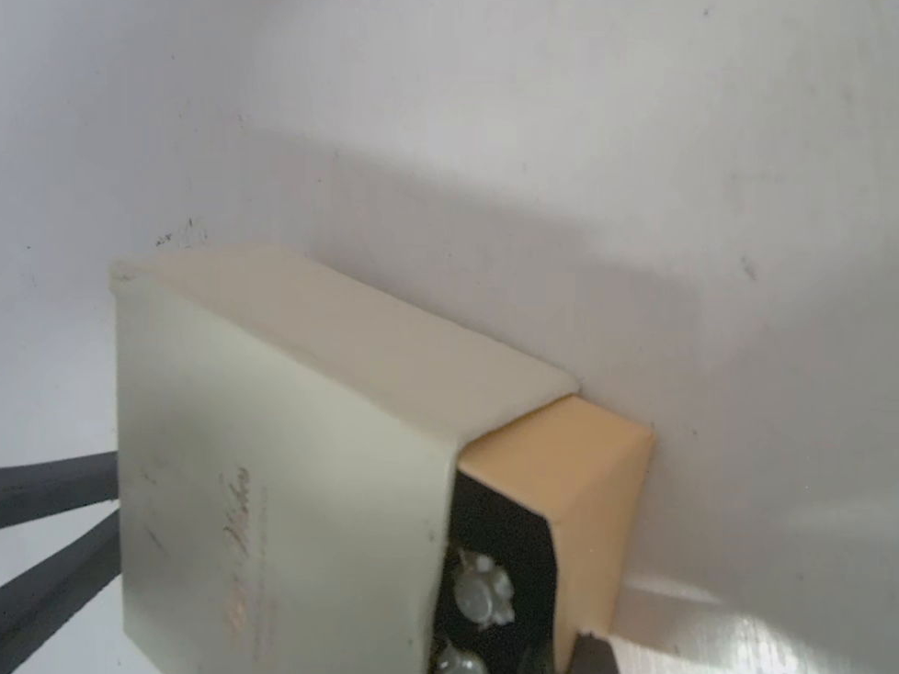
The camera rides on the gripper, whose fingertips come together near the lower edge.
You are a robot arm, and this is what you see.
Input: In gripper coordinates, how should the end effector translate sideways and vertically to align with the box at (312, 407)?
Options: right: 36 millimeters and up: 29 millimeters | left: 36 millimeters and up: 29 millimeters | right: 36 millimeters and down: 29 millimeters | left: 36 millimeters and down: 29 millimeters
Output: left: 36 millimeters and up: 29 millimeters
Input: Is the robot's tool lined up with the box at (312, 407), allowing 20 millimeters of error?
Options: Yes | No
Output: No
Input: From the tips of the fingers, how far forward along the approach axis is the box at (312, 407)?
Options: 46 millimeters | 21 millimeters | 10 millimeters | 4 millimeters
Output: 21 millimeters
